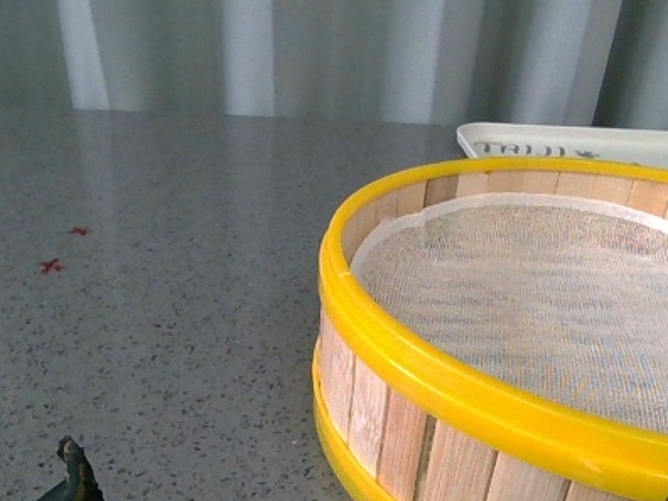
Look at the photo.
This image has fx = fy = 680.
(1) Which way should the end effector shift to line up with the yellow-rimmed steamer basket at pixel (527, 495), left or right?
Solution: Right
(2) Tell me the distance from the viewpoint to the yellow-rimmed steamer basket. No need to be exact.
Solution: About 164 millimetres
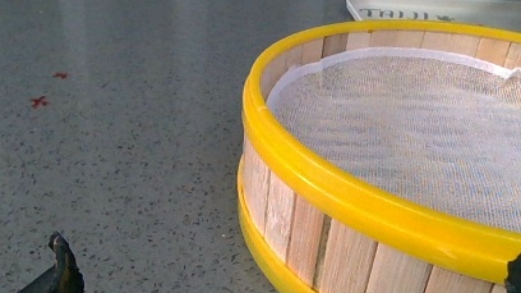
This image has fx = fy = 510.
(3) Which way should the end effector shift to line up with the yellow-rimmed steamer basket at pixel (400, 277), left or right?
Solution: Right
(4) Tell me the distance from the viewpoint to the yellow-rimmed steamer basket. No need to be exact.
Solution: About 164 millimetres
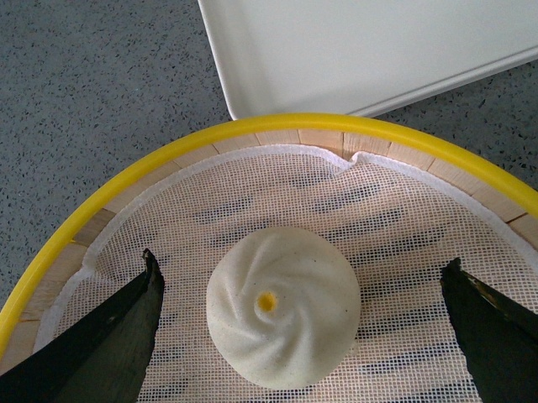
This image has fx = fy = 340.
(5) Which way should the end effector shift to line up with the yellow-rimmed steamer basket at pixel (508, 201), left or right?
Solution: Right
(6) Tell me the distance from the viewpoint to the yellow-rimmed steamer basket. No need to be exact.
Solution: About 109 millimetres
